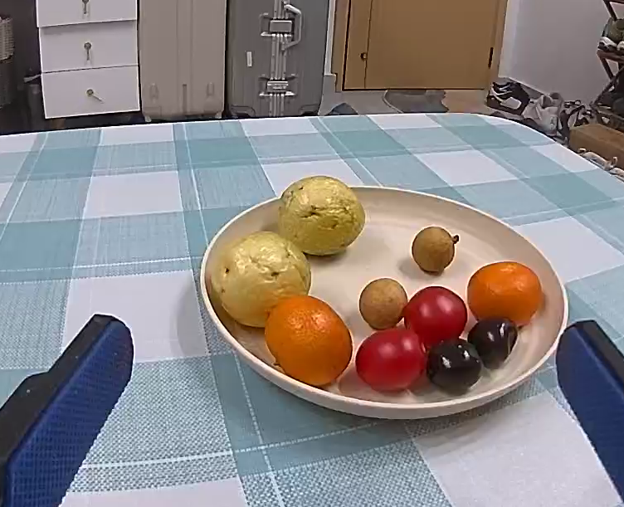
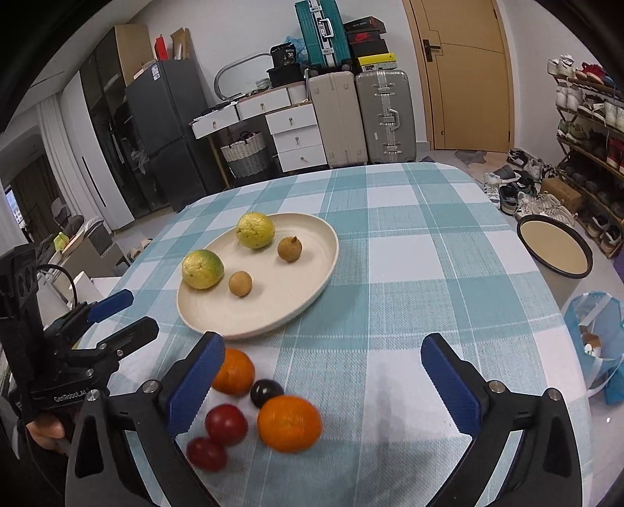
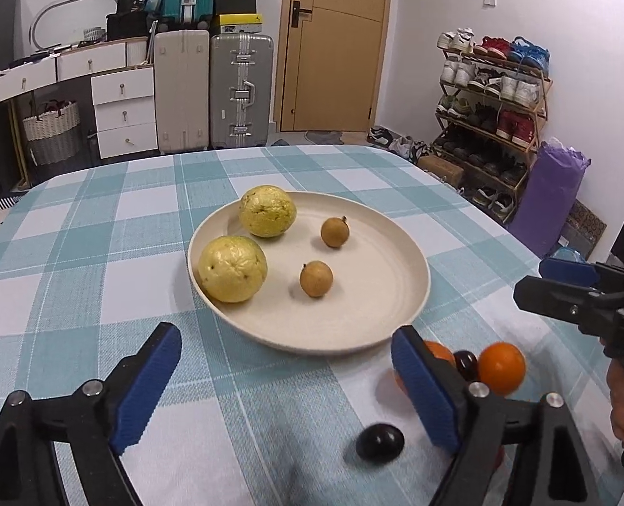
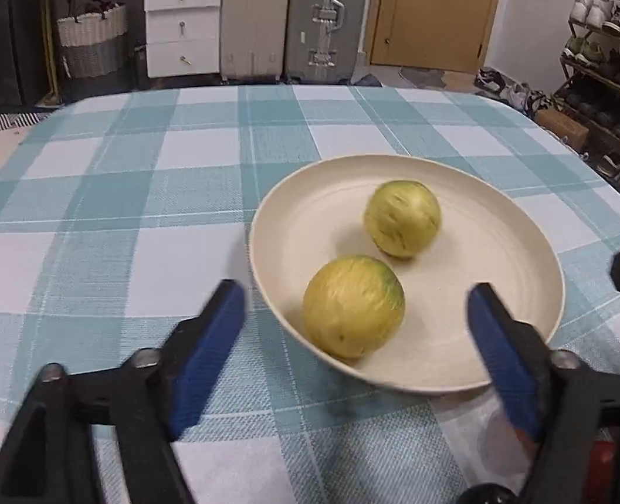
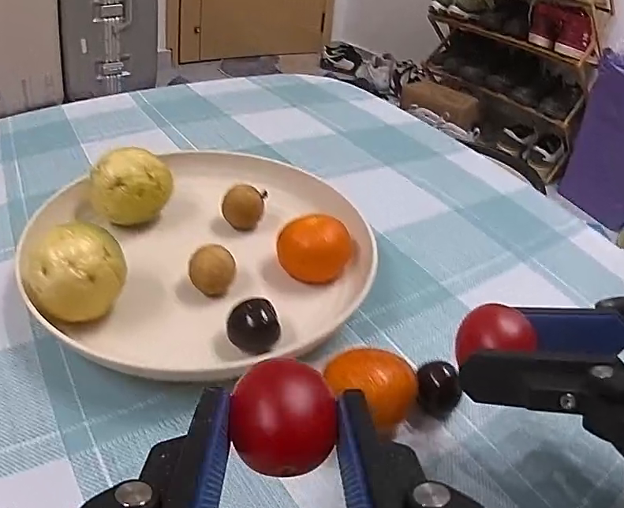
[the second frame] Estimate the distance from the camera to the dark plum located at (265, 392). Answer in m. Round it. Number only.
0.16
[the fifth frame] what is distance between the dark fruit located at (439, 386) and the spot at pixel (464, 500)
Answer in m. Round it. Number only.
0.17
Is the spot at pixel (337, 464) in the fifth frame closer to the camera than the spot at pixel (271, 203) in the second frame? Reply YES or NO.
YES
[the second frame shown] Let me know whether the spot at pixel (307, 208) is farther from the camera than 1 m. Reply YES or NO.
NO
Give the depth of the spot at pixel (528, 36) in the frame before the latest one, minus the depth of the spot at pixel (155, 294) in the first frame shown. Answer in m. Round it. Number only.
1.82
